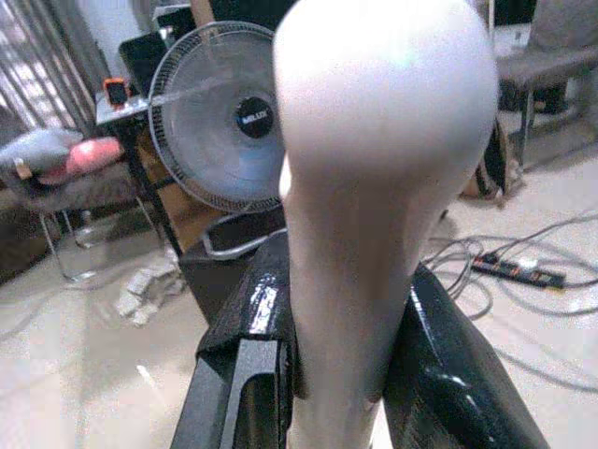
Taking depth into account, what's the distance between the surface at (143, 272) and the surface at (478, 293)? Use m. 1.004 meters
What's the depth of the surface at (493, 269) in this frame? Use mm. 987 millimeters
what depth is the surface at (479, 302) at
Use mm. 932 millimeters
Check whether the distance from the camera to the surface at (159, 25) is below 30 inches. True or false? false
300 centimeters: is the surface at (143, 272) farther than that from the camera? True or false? false
